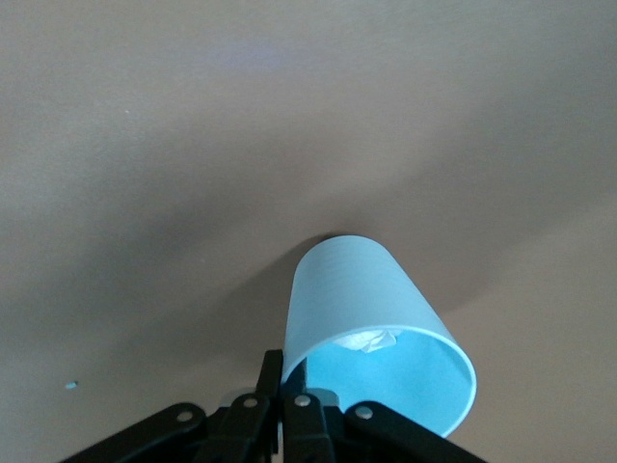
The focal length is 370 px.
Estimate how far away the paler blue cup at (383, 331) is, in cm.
15.5
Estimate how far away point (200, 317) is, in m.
0.235
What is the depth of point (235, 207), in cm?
20.7
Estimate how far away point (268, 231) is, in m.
0.214
